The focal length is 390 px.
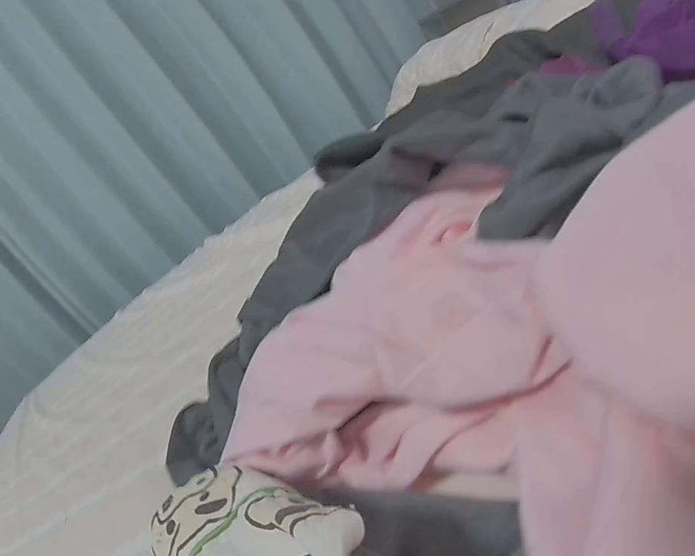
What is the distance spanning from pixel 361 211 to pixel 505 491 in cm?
13.4

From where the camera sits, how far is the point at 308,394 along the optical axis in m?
0.143

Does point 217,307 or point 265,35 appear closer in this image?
point 217,307

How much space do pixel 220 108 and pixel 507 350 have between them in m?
1.266

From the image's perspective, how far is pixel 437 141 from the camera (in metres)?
0.150

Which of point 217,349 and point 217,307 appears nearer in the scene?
point 217,349

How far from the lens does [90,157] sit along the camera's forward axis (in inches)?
44.20

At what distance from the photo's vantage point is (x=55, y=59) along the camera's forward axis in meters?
0.986

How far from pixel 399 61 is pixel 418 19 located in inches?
6.51

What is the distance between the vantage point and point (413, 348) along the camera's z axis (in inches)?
4.84

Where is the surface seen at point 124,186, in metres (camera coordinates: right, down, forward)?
(-0.726, -0.327, 1.178)

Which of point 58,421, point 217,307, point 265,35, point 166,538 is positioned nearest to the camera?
point 166,538

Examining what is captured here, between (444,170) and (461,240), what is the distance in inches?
1.60

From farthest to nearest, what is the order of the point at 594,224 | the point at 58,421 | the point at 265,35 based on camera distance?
the point at 265,35 → the point at 58,421 → the point at 594,224

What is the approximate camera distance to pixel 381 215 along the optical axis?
17.1cm

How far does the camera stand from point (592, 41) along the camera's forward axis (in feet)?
0.655

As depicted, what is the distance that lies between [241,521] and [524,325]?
0.321ft

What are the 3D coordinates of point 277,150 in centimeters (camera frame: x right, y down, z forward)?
(-22.1, -41.1, 123.4)

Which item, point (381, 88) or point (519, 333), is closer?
point (519, 333)

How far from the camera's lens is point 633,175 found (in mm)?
83

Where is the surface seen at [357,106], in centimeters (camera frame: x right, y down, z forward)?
(3.8, -56.5, 126.2)

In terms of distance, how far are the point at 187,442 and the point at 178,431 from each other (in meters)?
0.015

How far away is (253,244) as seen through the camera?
611 millimetres
